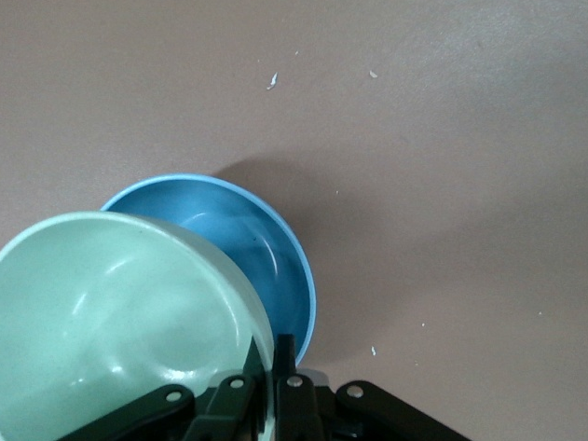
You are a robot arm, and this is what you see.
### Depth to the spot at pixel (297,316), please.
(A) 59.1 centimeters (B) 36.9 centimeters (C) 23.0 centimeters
C

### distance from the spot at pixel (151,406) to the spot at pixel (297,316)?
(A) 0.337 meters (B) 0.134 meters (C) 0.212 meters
B

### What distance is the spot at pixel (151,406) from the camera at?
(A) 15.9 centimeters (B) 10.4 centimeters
B

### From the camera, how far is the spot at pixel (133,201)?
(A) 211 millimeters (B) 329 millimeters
A

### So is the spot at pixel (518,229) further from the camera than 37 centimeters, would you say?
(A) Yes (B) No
B

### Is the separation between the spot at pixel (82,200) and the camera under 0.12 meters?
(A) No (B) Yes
A

